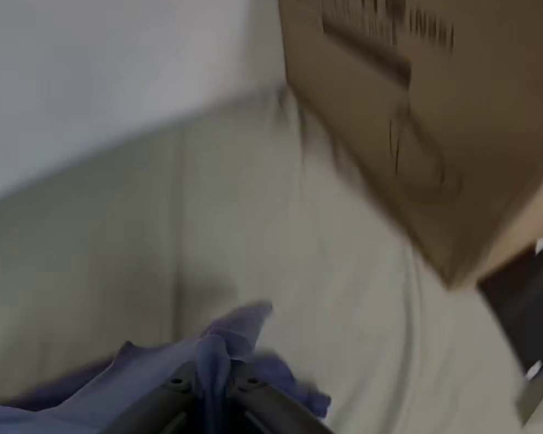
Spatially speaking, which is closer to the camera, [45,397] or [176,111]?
[45,397]

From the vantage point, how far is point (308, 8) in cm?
49.2

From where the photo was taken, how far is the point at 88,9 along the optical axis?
17.11 inches

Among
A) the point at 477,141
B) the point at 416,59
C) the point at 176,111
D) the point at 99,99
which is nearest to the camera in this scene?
the point at 477,141

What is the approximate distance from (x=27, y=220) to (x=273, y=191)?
0.505 meters

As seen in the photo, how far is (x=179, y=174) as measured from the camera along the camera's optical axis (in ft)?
1.764

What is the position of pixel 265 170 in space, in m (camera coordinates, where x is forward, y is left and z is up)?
(0.528, 0.009, 0.080)

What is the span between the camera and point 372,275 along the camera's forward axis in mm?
399

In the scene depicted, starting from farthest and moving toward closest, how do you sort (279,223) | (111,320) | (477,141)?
1. (279,223)
2. (111,320)
3. (477,141)

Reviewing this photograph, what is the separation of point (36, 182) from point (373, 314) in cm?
73.1

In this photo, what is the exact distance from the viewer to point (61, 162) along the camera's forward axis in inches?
24.00

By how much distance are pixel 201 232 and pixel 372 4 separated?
40.8cm

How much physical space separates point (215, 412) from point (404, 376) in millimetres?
316

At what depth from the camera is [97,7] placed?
441 mm

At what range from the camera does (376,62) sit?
39.8cm

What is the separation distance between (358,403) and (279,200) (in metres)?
0.308

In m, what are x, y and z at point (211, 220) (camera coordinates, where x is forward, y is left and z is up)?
(0.469, 0.091, -0.005)

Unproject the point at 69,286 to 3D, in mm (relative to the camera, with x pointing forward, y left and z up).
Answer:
(407, 314, -108)

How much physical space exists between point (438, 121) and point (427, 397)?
0.318 metres

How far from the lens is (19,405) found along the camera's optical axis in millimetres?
281

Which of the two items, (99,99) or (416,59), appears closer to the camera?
(416,59)

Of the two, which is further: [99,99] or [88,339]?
[99,99]

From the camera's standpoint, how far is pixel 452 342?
0.335 metres
